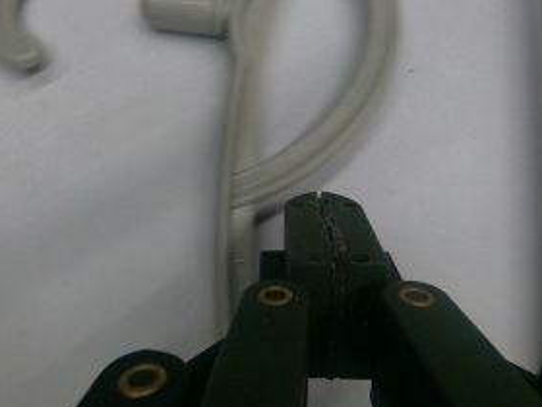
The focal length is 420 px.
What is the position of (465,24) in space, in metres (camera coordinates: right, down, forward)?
(0.069, -0.063, 0.145)

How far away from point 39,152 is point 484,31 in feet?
0.501

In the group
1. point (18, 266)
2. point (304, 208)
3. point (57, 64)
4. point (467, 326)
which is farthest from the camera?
point (57, 64)

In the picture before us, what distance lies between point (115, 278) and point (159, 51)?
0.076m

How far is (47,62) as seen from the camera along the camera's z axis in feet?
0.464

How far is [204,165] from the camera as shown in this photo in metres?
0.127

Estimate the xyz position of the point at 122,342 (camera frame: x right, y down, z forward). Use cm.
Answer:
(-3.8, 3.6, 11.0)

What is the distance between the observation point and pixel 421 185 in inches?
4.89

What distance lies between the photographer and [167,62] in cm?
14.0

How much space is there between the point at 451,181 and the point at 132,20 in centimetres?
11.9

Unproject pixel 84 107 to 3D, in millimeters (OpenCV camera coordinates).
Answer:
(-60, -31, 135)

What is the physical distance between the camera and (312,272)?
0.077 m

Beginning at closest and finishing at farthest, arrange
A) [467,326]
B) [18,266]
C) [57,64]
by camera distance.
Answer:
[467,326] < [18,266] < [57,64]

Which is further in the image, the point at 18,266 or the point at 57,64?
the point at 57,64

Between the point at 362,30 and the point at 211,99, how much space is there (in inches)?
2.26

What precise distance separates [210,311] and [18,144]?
86 mm

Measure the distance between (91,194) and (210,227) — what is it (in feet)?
0.145

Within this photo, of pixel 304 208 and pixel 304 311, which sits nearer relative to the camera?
pixel 304 311

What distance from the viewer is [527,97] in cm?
13.4

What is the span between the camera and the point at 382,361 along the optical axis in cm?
7.2

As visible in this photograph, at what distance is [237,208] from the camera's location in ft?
0.333

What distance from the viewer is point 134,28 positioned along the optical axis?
0.146 meters

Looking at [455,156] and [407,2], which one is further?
[407,2]
